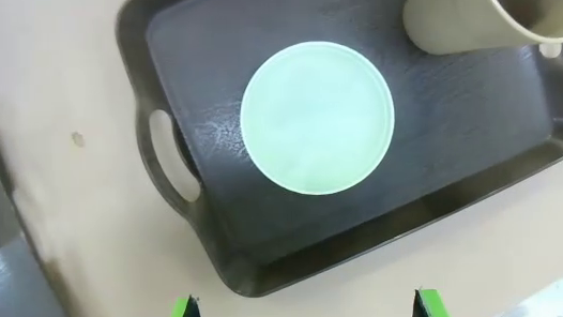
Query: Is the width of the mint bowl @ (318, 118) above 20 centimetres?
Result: No
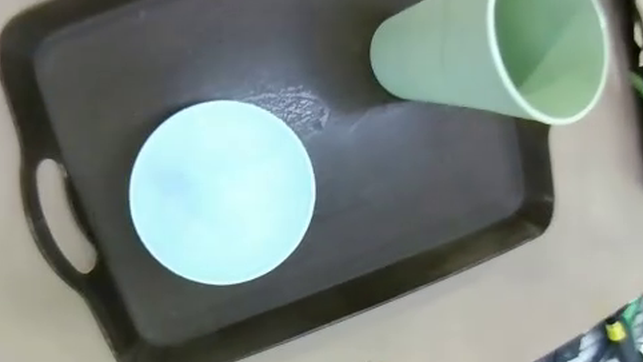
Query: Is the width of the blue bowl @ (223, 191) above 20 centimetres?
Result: No
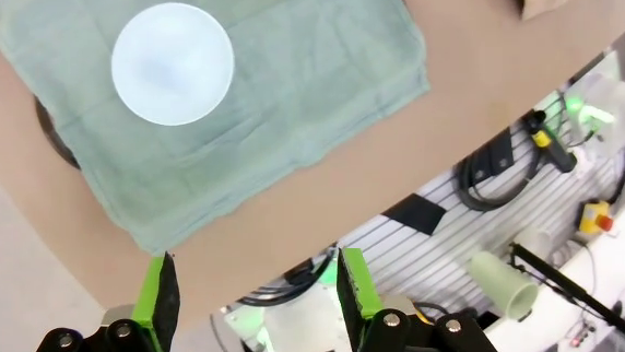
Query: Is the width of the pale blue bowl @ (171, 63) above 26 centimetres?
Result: No
